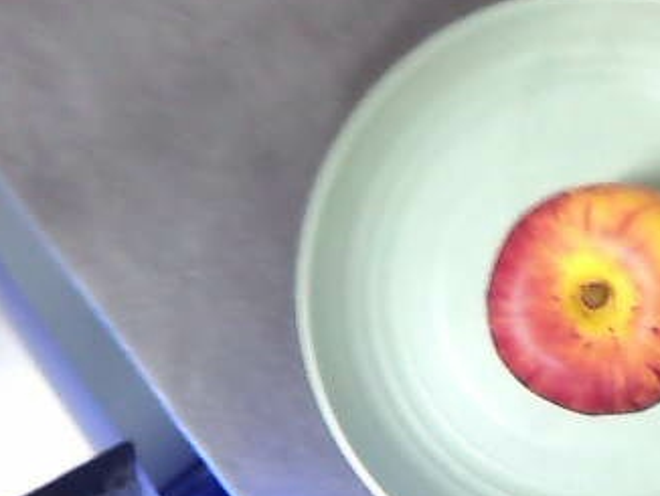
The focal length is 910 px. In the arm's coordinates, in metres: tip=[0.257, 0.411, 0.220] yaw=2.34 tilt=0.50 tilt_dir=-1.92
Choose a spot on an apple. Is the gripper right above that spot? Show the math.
Apple: pixel (608, 290)
Where the gripper would land: (554, 405)
Gap right in the picture ≈ 0.021 m
Gap up in the picture ≈ 0.036 m
Picture right, in the arm's axes = (cos(yaw), sin(yaw)) = (cos(2.34), sin(2.34)) = (-0.696, 0.718)
Picture up, in the arm's axes = (-sin(yaw), cos(yaw)) = (-0.718, -0.696)
Move = gap right × picture right + gap up × picture up = 0.021 × (-0.696, 0.718) + 0.036 × (-0.718, -0.696) = (-0.040, -0.010) m
New position = tip + move = (0.257, 0.411) + (-0.040, -0.010) = (0.217, 0.401) m
Length of the move = √((-0.040)² + (-0.010)²) = 0.041 m
Lined up (within 0.02 m)? 0.041 ≥ 0.02, so no
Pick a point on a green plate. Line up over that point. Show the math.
Green plate: pixel (563, 88)
Where the gripper would land: (554, 405)
Gap right in the picture ≈ 0.004 m
Gap up in the picture ≈ 0.113 m
Picture right, in the arm's axes = (cos(yaw), sin(yaw)) = (cos(2.34), sin(2.34)) = (-0.696, 0.718)
Picture up, in the arm's axes = (-sin(yaw), cos(yaw)) = (-0.718, -0.696)
Move = gap right × picture right + gap up × picture up = 0.004 × (-0.696, 0.718) + 0.113 × (-0.718, -0.696) = (-0.084, -0.076) m
New position = tip + move = (0.257, 0.411) + (-0.084, -0.076) = (0.173, 0.335) m
Length of the move = √((-0.084)² + (-0.076)²) = 0.113 m
Already lined up (within 0.02 m)? 0.113 ≥ 0.02, so no
